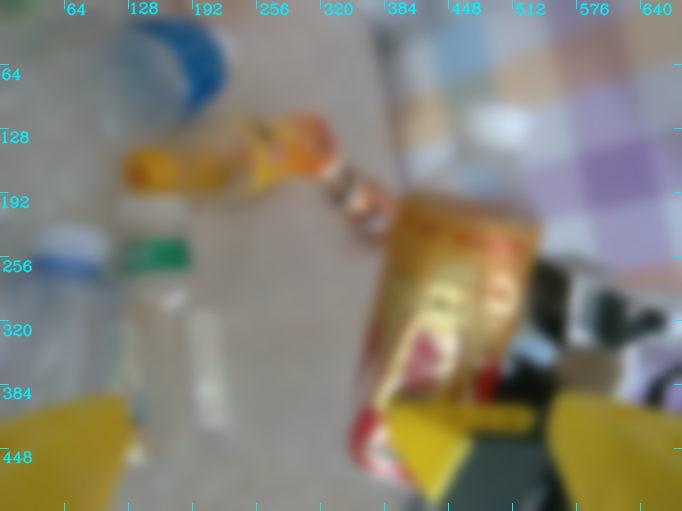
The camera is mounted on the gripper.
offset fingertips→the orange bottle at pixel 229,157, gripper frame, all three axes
3.0 in left, 0.2 in up, 9.2 in forward

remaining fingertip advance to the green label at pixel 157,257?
approximately 5.9 in

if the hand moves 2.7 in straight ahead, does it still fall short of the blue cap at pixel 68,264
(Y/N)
Y

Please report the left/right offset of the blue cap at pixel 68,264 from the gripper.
5.2 in left

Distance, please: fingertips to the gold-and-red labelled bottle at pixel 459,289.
approximately 3.9 in

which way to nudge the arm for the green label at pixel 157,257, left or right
left

